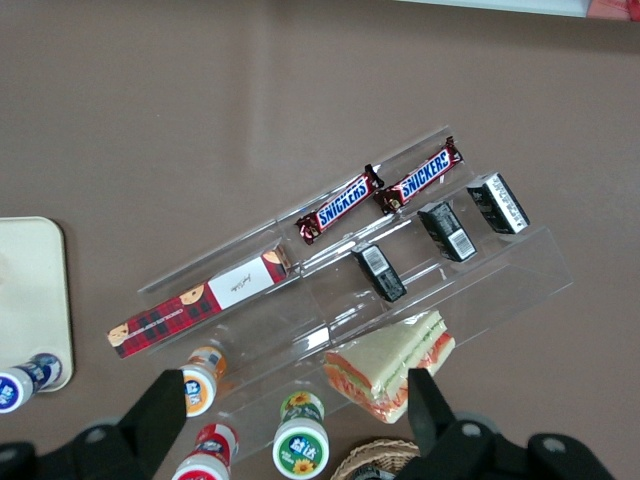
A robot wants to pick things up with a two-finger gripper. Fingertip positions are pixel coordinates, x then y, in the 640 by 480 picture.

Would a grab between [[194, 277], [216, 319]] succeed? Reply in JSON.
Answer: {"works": true}

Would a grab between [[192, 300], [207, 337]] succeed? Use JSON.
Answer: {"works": false, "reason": "finger_hits_object"}

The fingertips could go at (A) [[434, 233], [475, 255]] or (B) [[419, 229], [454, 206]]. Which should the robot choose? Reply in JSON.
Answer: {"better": "B", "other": "finger_hits_object"}

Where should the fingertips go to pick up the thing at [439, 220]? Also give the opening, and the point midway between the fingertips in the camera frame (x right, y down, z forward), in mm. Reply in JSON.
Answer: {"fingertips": [[424, 250], [467, 213]], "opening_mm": 74, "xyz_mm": [158, -11, 501]}

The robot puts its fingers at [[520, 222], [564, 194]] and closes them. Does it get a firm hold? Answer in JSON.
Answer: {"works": false, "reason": "finger_hits_object"}

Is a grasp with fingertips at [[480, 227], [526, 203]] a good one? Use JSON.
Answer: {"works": true}

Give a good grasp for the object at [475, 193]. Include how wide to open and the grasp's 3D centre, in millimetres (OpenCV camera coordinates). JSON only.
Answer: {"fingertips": [[477, 220], [515, 188]], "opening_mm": 63, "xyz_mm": [219, -46, 488]}

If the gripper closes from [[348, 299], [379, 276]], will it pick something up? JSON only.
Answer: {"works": false, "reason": "finger_hits_object"}

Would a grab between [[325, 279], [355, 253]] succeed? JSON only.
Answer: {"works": false, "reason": "finger_hits_object"}

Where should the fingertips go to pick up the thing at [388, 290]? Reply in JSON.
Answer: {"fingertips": [[359, 282], [394, 259]]}

